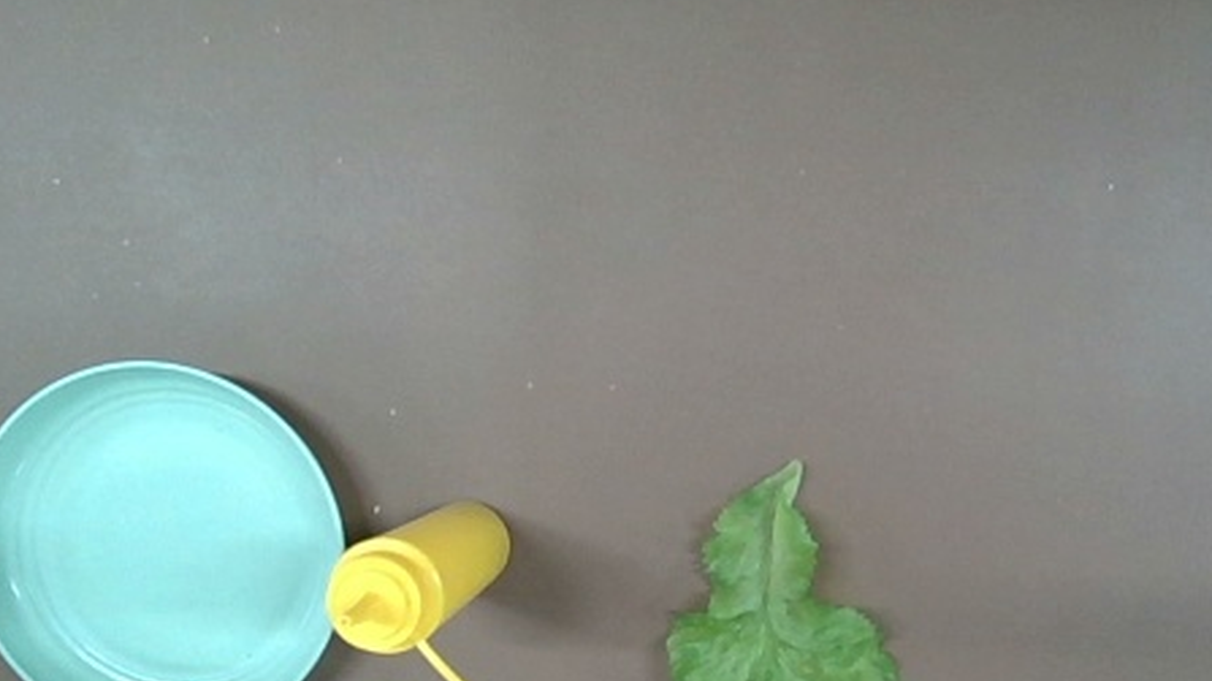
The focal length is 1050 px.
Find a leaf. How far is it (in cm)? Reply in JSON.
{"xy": [784, 674], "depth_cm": 55.6}
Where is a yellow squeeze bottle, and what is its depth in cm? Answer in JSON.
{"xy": [399, 584], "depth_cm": 41.1}
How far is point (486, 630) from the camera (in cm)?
56.7
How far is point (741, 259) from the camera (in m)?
0.542
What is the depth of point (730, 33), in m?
0.529
